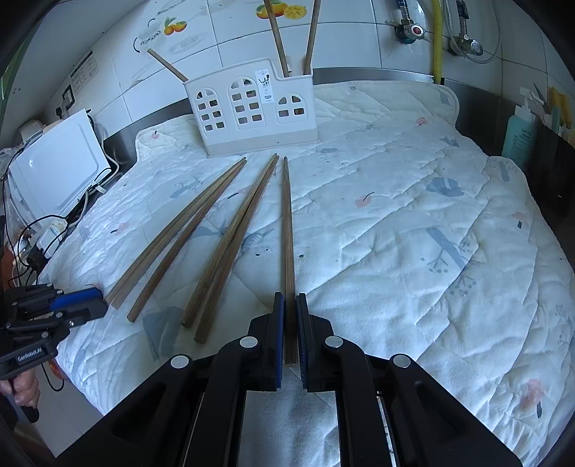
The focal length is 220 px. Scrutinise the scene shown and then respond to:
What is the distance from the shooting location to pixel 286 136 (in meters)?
0.30

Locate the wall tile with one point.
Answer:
(114, 73)

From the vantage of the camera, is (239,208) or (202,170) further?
(202,170)

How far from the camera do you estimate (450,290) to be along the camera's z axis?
0.364 feet

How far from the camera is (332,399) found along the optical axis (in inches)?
3.39

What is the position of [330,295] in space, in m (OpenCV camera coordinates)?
(0.026, 0.031, 0.129)

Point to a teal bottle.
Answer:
[517, 133]

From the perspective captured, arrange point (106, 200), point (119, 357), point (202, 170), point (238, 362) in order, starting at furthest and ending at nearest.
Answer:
1. point (106, 200)
2. point (202, 170)
3. point (119, 357)
4. point (238, 362)

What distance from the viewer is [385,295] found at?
0.12m

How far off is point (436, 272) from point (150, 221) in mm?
291

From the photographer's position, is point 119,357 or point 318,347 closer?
point 318,347

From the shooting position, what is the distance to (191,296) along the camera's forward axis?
0.14 m

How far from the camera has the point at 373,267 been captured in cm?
13.6

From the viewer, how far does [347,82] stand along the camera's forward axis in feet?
1.07

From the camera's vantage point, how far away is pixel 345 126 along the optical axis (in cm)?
34.9

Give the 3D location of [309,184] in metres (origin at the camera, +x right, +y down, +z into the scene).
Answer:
(0.023, -0.061, 0.220)

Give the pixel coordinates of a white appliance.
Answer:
(57, 169)

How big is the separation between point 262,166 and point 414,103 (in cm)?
33.9

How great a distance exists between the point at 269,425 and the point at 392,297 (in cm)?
9.8

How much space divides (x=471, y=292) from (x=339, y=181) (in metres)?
0.16

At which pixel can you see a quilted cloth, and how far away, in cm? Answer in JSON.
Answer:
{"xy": [413, 223], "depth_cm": 15.6}

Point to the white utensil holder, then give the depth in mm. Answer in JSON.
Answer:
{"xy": [252, 108], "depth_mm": 273}
